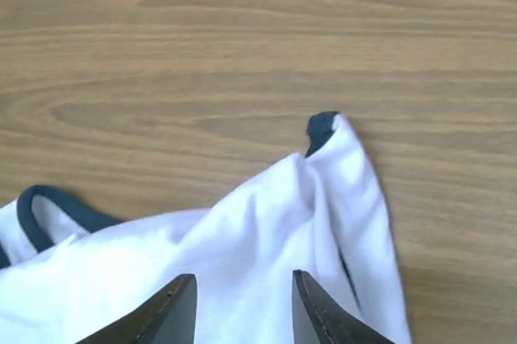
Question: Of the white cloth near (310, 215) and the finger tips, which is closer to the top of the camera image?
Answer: the white cloth near (310, 215)

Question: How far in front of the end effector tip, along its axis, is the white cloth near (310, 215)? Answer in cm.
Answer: 4.7

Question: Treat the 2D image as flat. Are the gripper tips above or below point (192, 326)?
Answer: above

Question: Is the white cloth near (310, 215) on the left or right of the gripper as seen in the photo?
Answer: right

